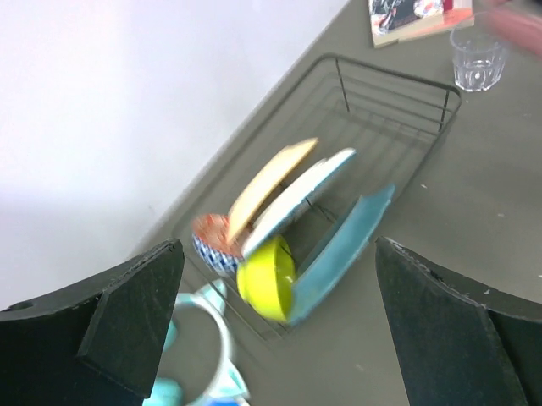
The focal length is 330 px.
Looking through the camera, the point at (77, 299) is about 82mm away.
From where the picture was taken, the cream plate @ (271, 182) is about 394mm away.
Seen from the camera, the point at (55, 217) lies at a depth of 549mm.
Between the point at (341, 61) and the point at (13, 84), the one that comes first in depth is the point at (13, 84).
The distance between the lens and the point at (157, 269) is 122mm.
